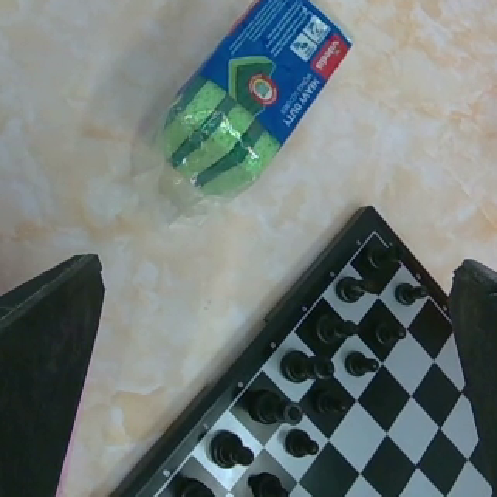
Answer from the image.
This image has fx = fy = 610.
Measured left/right from the fingertips, the board near <392, 494> sits 0.079 metres right.
The along-axis distance from the fingertips to the board near <392, 494> works out to 0.022 metres.
